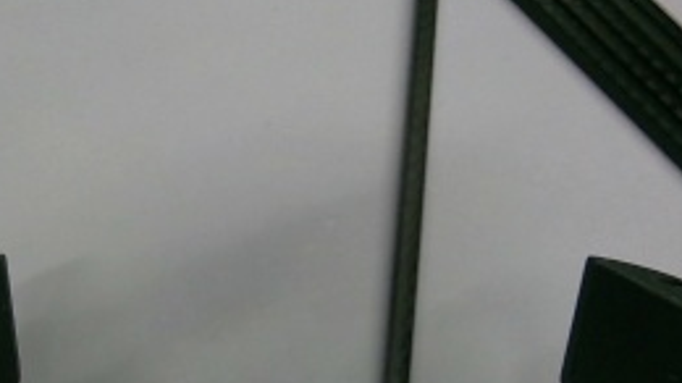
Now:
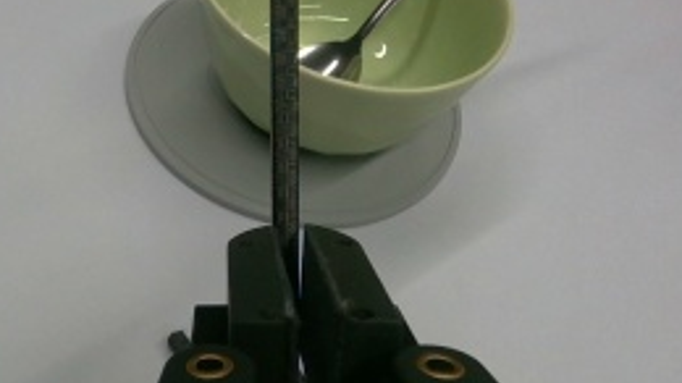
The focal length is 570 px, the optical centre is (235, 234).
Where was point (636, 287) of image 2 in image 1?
out of view
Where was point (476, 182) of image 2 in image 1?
out of view
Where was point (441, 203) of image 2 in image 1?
out of view
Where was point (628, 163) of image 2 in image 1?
out of view
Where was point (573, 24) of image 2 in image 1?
out of view
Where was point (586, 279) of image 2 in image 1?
out of view
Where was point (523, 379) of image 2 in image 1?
out of view
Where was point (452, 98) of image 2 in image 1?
out of view
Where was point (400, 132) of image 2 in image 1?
out of view
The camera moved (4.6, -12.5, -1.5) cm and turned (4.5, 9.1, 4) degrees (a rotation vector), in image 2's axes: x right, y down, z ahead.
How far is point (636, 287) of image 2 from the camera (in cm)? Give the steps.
Match in image 1: out of view, so can't triangulate
Depth by eye ≈ 24.2 cm
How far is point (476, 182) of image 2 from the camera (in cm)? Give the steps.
Match in image 1: out of view, so can't triangulate
Depth by eye ≈ 25.9 cm
